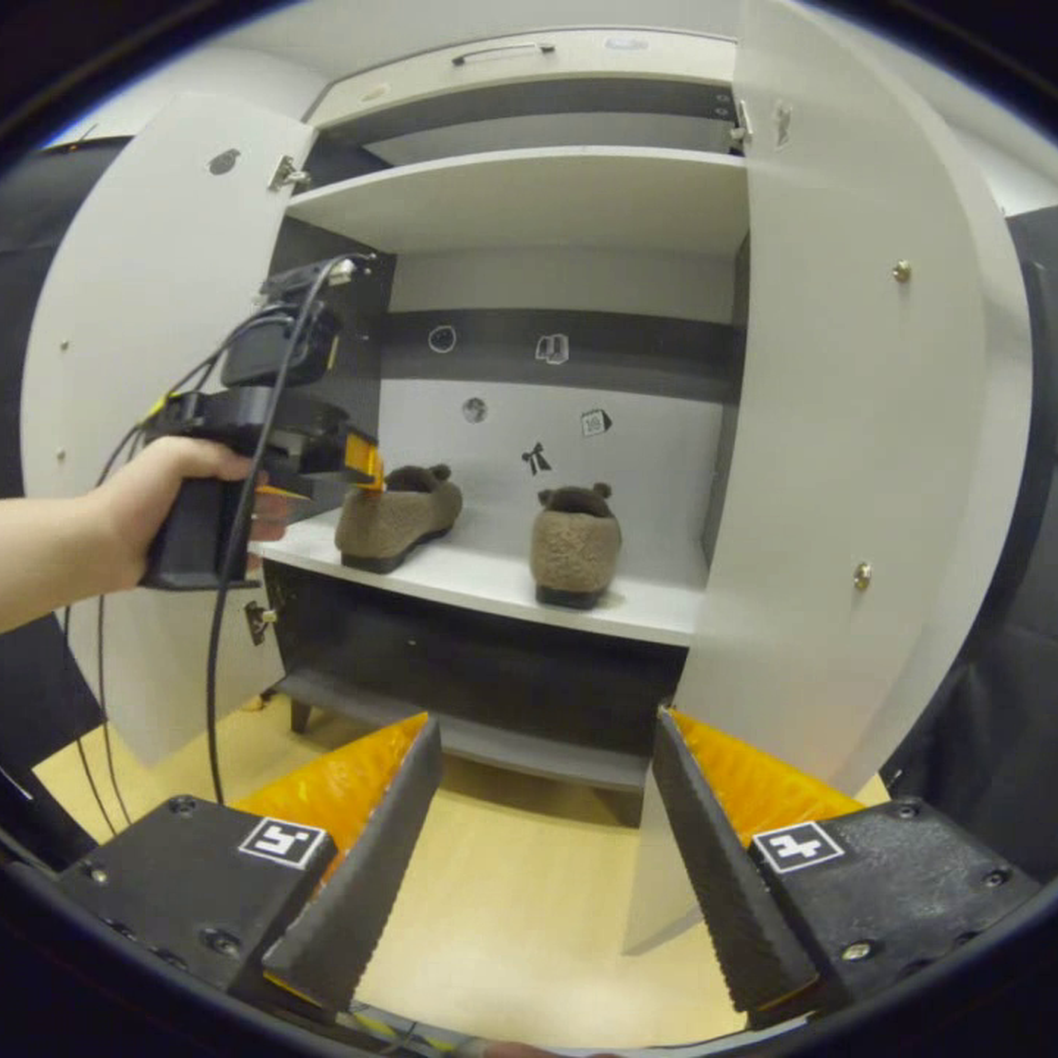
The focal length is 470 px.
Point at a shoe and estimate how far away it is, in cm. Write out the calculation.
Position in the image: (575, 531)
Edge pixels: (532, 546), (619, 546)
Size in pixels = 619 - 532 = 87 px
True size ≈ 7.2 cm
Distance from the camera = focal length · true size / size in pixels = 470 · 7.2 / 87 = 38.9 cm
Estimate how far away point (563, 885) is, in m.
0.365
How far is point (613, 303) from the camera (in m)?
0.546
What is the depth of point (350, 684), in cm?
52.0
